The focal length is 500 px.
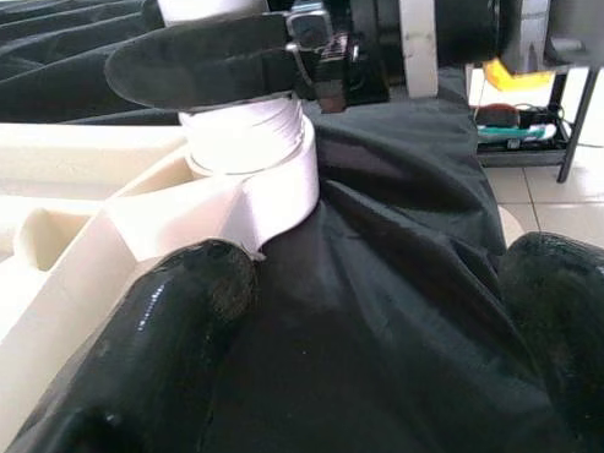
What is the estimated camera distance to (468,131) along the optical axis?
25.4 cm

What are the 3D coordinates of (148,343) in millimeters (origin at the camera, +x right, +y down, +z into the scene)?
(-20, 15, 65)

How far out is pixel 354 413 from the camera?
0.162 meters

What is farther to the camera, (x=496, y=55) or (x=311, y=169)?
(x=311, y=169)

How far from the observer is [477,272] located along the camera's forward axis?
188 millimetres

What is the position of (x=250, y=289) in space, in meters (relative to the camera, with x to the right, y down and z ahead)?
(-0.010, 0.013, 0.100)

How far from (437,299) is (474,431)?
0.051 m

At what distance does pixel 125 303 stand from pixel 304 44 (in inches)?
3.77

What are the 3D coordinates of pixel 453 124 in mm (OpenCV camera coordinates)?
(81, -54, 258)

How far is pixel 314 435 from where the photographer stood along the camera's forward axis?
15.9 centimetres

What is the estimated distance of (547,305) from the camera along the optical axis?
3.13 inches

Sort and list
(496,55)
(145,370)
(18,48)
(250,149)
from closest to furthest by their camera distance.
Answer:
(145,370) < (496,55) < (250,149) < (18,48)

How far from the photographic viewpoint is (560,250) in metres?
0.080

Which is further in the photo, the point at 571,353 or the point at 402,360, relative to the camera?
the point at 402,360

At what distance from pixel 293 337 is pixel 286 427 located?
0.035 metres

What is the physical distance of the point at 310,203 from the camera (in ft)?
0.745

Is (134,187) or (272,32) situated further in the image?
(134,187)

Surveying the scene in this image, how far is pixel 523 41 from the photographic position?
4.97 inches

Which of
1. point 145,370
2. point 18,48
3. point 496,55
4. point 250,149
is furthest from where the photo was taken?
point 18,48

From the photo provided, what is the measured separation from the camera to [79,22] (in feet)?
1.363

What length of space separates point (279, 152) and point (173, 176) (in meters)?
0.056

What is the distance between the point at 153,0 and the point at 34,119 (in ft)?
0.683
